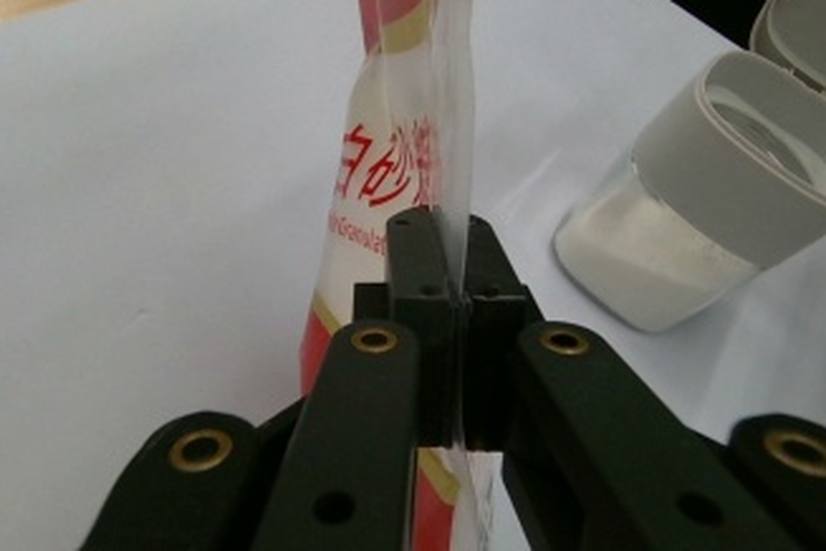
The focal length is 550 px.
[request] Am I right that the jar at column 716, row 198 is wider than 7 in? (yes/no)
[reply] no
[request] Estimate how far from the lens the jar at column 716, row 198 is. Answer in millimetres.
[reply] 199 mm
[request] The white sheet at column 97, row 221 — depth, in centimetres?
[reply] 21.5 cm
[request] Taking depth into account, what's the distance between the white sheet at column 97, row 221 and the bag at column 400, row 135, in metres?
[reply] 0.139 m
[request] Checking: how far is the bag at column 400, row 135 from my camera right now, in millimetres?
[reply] 142 mm
